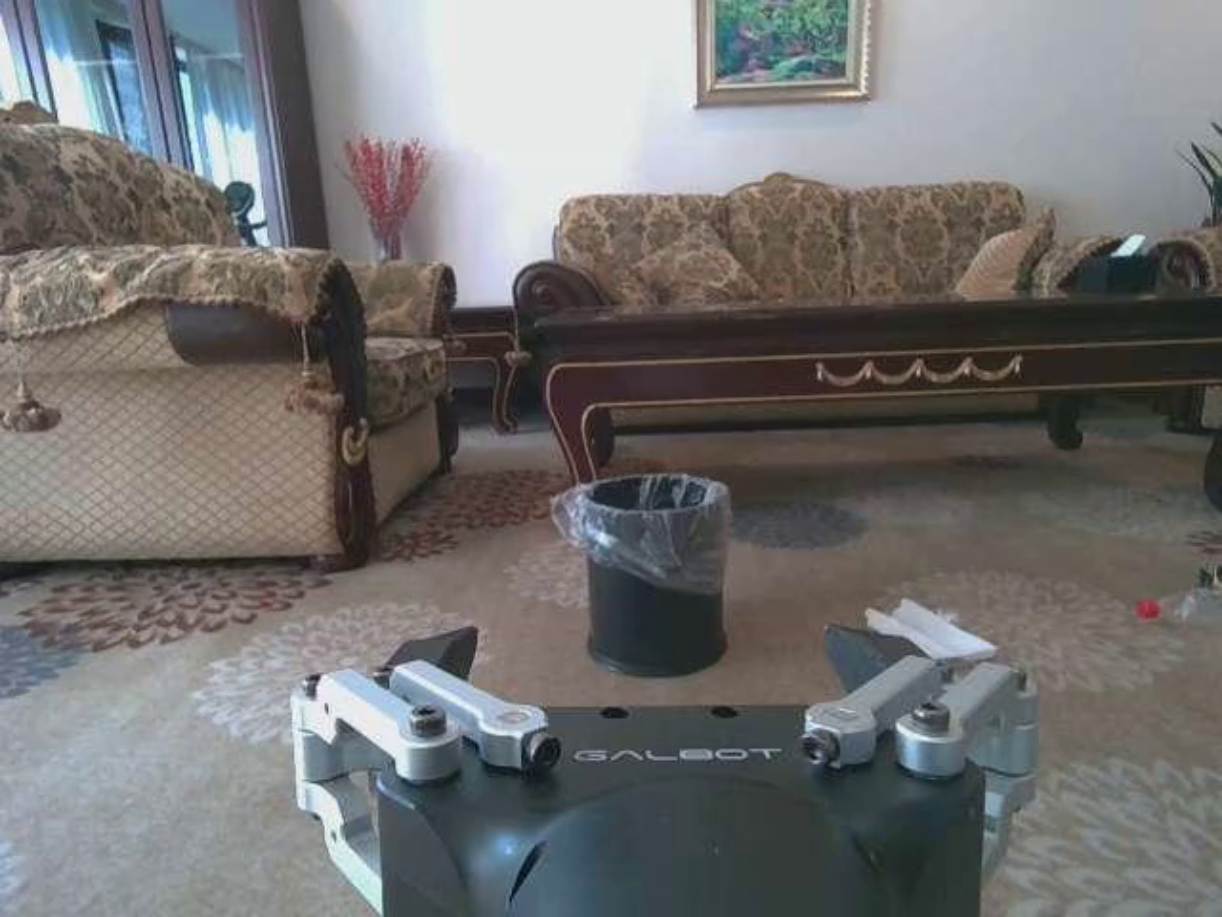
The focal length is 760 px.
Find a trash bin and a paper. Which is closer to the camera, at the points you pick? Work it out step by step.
Trash bin: at (657, 572), depth ≈ 108.9 cm
Paper: at (930, 625), depth ≈ 121.9 cm
Depths: 108.9 < 121.9
Closer to the camera: trash bin
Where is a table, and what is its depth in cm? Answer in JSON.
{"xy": [862, 344], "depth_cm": 166.7}
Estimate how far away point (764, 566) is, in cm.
156.6
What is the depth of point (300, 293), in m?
1.341
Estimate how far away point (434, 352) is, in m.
2.057
